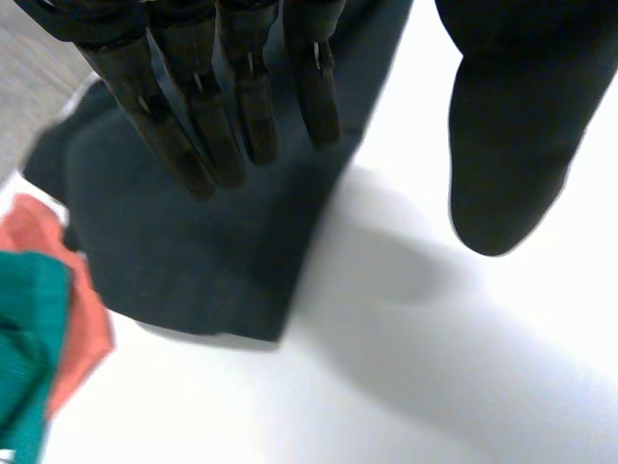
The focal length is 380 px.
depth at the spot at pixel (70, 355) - 25.4 centimeters
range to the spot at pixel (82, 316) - 26.7 centimeters
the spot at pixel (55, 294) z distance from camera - 28.3 centimeters
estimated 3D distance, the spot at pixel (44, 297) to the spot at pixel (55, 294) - 0.9 centimeters
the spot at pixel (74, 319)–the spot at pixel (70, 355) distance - 2.7 centimeters
